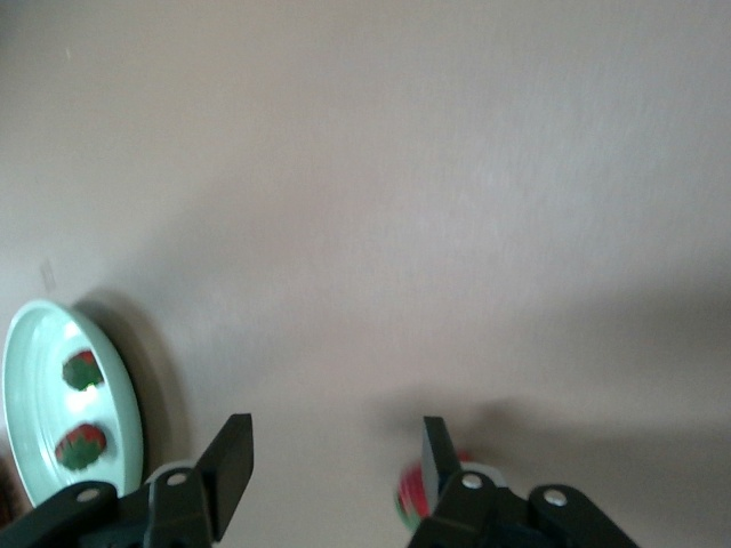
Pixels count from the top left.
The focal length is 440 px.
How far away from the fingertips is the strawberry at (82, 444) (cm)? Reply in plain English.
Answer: 30.8 cm from the fingertips.
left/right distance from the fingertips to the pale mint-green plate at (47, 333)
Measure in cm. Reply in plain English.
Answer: It comes to 28.0 cm left.
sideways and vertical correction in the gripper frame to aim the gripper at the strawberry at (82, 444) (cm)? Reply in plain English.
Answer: Move 22.2 cm left and 10.1 cm down.
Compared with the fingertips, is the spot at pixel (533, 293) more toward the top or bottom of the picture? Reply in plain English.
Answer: The spot at pixel (533, 293) is closer to the top edge than the fingertips.
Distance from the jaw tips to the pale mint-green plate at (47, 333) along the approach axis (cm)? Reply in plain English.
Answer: Around 23.7 cm to go.
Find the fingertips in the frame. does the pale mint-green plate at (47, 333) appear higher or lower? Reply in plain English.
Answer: The pale mint-green plate at (47, 333) is higher in the frame.
